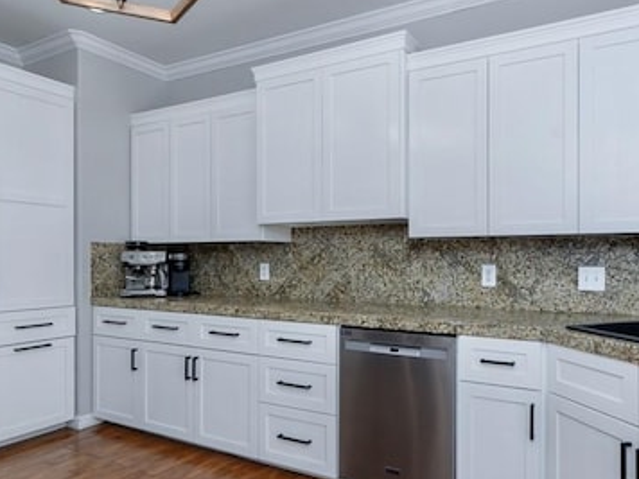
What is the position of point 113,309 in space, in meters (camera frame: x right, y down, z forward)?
(-1.40, 0.50, 3.60)

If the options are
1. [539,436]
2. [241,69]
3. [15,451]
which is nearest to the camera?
[539,436]

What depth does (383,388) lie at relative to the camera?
2354 mm

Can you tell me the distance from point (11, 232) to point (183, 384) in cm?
147

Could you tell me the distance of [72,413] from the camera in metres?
3.59

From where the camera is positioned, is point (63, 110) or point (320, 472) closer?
point (320, 472)

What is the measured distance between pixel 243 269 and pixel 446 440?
2.17 metres

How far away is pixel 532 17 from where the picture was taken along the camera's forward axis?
2.66 meters

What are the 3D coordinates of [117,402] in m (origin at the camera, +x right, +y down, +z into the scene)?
(-1.37, 1.14, 3.53)

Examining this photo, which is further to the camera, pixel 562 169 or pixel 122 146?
pixel 122 146

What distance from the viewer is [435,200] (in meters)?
2.58

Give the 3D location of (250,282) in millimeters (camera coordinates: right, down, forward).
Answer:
(-501, 336, 3800)

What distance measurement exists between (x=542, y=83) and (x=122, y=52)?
3.20 m

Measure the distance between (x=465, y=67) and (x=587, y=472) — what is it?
6.48ft

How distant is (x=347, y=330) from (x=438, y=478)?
0.83 meters

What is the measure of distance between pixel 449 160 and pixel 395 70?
0.60 metres

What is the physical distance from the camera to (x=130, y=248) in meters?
4.01

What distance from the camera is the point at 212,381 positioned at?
9.92 ft

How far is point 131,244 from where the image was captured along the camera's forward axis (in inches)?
157

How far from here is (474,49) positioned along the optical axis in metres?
2.47

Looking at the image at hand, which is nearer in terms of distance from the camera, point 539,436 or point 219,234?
point 539,436

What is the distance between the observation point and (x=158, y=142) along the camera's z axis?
155 inches

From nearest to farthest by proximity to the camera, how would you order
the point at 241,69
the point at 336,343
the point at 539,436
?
the point at 539,436 → the point at 336,343 → the point at 241,69
